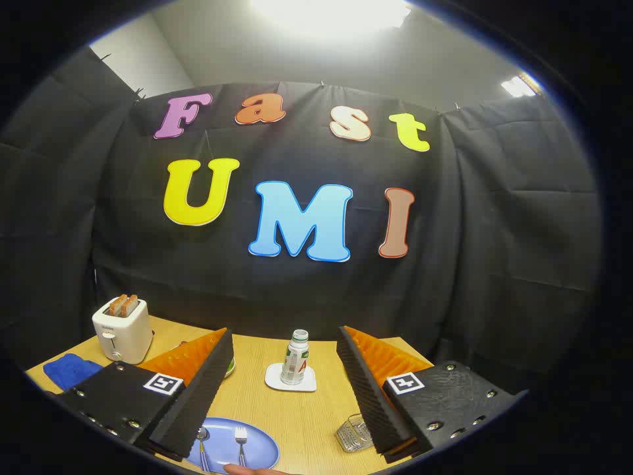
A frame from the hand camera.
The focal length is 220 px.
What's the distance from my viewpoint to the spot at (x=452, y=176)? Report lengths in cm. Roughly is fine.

Looking through the camera, the spot at (x=452, y=176) is about 56 cm away.

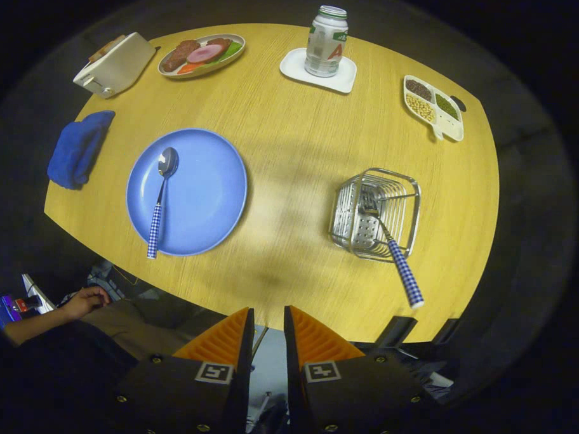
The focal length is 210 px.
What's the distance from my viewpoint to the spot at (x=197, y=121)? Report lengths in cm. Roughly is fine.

Looking through the camera, the spot at (x=197, y=121) is about 30 cm away.

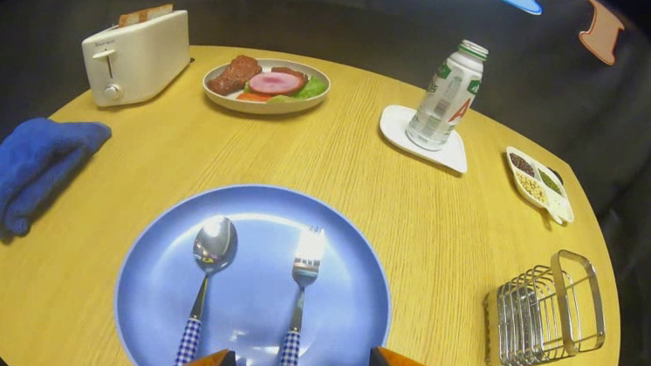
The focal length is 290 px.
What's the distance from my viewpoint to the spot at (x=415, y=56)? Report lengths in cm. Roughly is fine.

Looking through the camera, the spot at (x=415, y=56) is about 53 cm away.

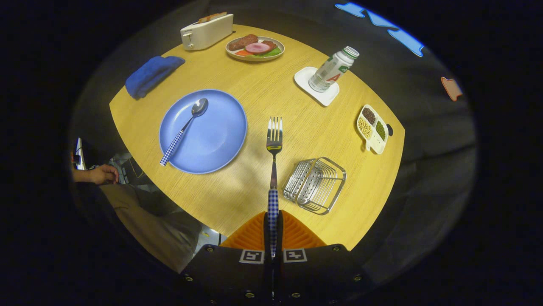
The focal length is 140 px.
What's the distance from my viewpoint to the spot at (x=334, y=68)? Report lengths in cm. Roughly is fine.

Looking through the camera, the spot at (x=334, y=68) is about 24 cm away.

